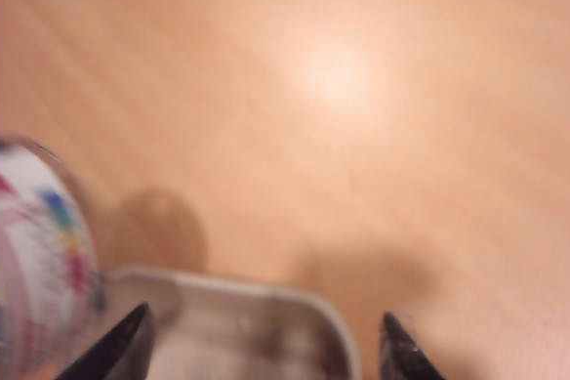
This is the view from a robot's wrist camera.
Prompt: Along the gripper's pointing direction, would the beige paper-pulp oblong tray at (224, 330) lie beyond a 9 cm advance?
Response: yes

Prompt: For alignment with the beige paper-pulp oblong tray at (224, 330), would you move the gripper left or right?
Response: left

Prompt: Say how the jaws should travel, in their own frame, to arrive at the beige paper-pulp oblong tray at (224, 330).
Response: 4.4 cm to the left, 16.4 cm down, 11.4 cm forward

